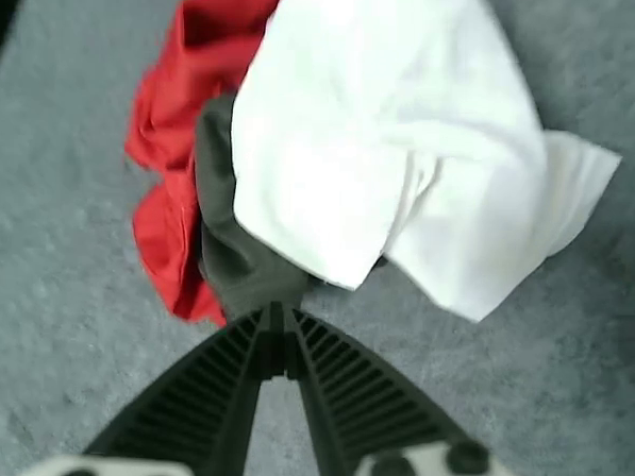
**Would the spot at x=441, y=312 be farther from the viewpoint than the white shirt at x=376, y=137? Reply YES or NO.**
YES

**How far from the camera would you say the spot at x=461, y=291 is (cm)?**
About 24.4cm from the camera.

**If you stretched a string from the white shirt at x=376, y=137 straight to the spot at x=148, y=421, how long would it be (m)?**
roughly 0.151m

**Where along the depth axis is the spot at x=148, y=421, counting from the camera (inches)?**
It's about 3.4in away.

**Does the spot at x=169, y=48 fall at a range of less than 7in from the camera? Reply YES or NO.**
NO

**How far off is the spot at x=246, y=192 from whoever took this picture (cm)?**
Around 23.9cm.

